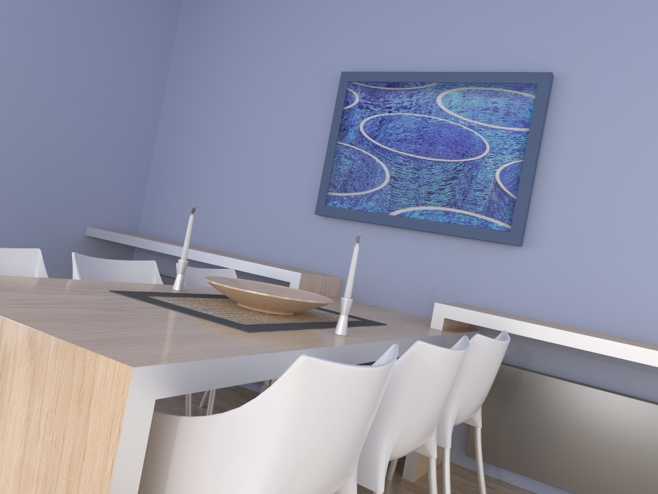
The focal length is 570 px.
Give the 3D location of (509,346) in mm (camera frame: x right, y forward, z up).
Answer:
(936, 2950, -514)

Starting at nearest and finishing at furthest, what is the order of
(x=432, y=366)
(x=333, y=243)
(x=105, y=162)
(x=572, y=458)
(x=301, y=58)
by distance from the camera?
(x=432, y=366) < (x=572, y=458) < (x=333, y=243) < (x=301, y=58) < (x=105, y=162)

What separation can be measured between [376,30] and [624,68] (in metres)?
1.44

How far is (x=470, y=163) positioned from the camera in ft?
10.1

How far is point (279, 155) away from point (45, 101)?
1511mm

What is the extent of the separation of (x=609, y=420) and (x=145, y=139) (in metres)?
3.55

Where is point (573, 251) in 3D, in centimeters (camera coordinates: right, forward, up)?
(122, 285, -2)

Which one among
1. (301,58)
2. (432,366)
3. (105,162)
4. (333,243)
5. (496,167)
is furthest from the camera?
(105,162)

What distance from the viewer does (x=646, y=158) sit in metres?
2.73

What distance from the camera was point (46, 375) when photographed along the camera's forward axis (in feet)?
3.69

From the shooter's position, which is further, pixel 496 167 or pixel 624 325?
pixel 496 167

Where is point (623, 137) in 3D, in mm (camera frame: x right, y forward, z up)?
(1440, 2784, 535)

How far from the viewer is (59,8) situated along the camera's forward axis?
3583 mm

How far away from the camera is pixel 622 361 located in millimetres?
2690

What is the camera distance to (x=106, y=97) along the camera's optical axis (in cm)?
397

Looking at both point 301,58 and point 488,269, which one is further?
point 301,58

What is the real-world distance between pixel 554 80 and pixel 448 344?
1.50m

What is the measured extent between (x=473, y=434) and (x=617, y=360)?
0.79 metres

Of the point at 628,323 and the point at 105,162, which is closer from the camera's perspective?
the point at 628,323

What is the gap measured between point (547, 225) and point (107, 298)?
2162 mm

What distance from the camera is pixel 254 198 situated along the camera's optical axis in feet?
12.7

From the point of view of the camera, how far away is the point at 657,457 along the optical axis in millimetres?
2517

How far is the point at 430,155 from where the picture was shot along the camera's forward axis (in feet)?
10.5
